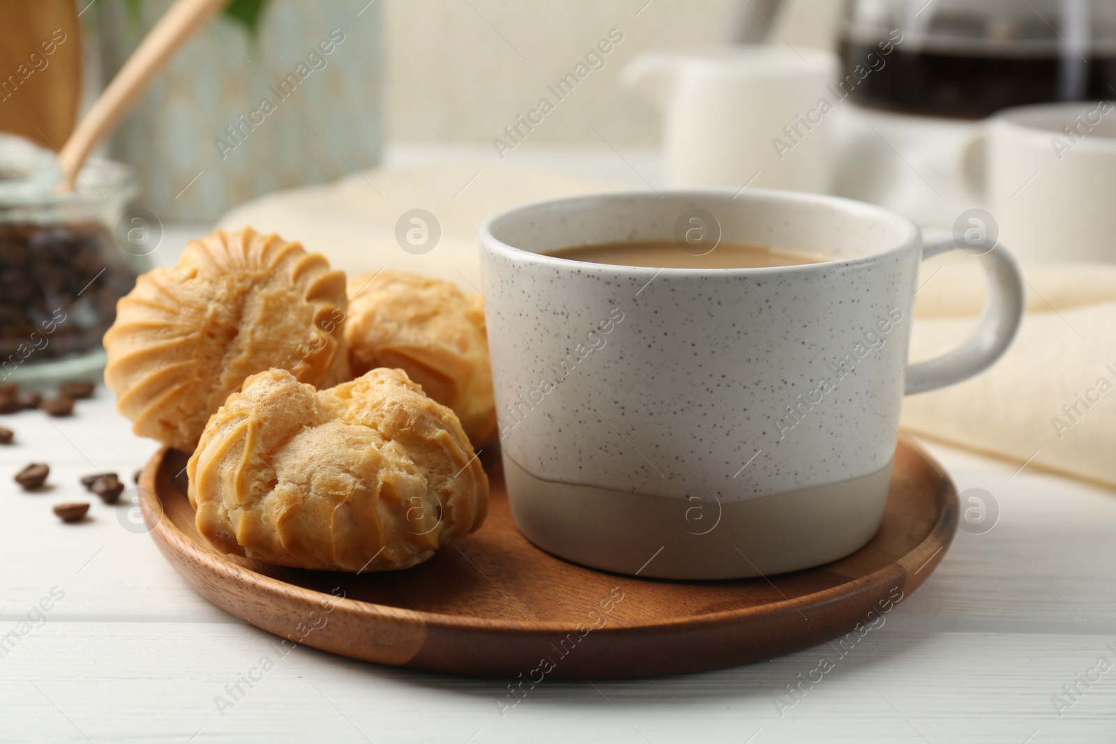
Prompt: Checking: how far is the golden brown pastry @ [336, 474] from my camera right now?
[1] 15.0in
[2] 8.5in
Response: [1] 15.0in

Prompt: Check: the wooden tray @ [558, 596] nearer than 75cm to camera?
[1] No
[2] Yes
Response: [2] Yes

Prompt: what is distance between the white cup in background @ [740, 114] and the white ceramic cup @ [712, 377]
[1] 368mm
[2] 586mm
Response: [1] 368mm

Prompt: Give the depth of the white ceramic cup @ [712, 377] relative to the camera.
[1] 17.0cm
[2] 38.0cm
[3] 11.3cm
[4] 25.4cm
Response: [2] 38.0cm

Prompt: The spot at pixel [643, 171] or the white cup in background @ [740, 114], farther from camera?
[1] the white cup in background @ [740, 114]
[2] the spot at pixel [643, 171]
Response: [2] the spot at pixel [643, 171]

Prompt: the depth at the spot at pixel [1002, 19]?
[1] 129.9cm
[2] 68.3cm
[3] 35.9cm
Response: [2] 68.3cm

